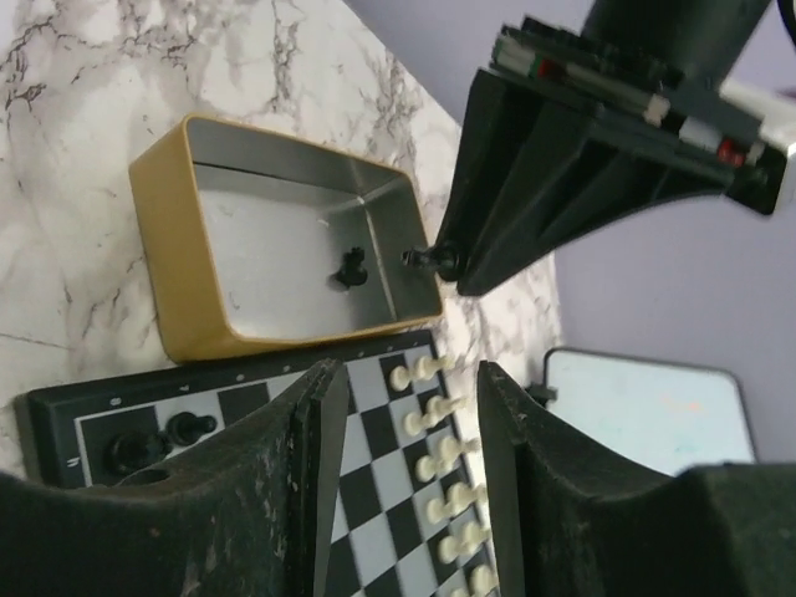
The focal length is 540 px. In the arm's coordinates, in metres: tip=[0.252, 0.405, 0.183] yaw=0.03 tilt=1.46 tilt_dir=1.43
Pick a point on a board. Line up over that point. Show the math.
Board: at (387, 565)
Where the gripper would land: (129, 446)
Offset right in the picture ≈ 0.169 m
Offset up in the picture ≈ -0.039 m
Picture right, in the arm's axes = (cos(yaw), sin(yaw)) = (cos(0.03), sin(0.03)) = (1.000, 0.030)
Picture up, in the arm's axes = (-sin(yaw), cos(yaw)) = (-0.030, 1.000)
Move = offset right × picture right + offset up × picture up = 0.169 × (1.000, 0.030) + (-0.039) × (-0.030, 1.000) = (0.170, -0.034) m
Goal = tip + move = (0.252, 0.405) + (0.170, -0.034) = (0.422, 0.371) m
Distance to move = √(0.170² + (-0.034)²) = 0.173 m
Already lined up (within 0.02 m)? 0.173 ≥ 0.02, so no
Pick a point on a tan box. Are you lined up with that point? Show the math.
Tan box: at (259, 204)
Where the gripper would land: (129, 446)
Offset right in the picture ≈ 0.047 m
Offset up in the picture ≈ 0.163 m
Picture right, in the arm's axes = (cos(yaw), sin(yaw)) = (cos(0.03), sin(0.03)) = (1.000, 0.030)
Picture up, in the arm's axes = (-sin(yaw), cos(yaw)) = (-0.030, 1.000)
Move = offset right × picture right + offset up × picture up = 0.047 × (1.000, 0.030) + 0.163 × (-0.030, 1.000) = (0.042, 0.164) m
Goal = tip + move = (0.252, 0.405) + (0.042, 0.164) = (0.294, 0.569) m
Distance to move = √(0.042² + 0.164²) = 0.169 m
Lined up (within 0.02 m)? 0.169 ≥ 0.02, so no
